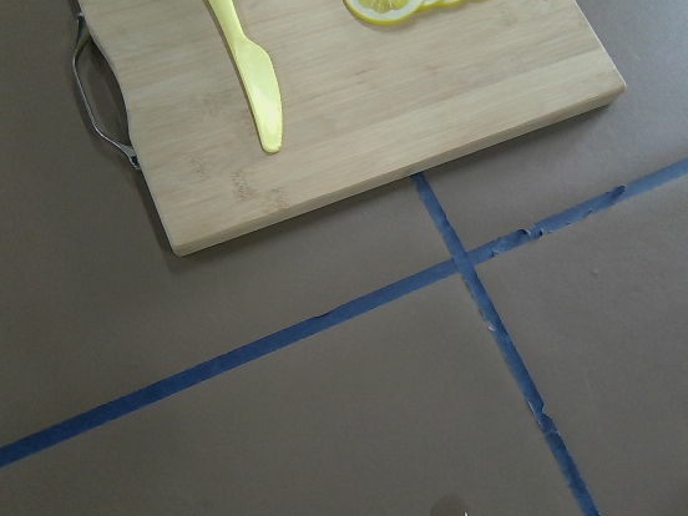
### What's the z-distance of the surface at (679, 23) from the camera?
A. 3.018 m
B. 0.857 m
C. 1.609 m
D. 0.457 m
D. 0.457 m

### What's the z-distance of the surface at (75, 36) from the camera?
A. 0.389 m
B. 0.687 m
A. 0.389 m

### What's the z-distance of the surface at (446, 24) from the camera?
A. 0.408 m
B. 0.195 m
A. 0.408 m

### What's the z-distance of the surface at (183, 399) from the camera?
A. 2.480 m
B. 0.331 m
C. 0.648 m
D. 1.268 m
B. 0.331 m

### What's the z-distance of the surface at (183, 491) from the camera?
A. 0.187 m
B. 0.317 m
B. 0.317 m

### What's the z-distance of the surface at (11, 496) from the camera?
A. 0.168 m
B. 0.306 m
B. 0.306 m

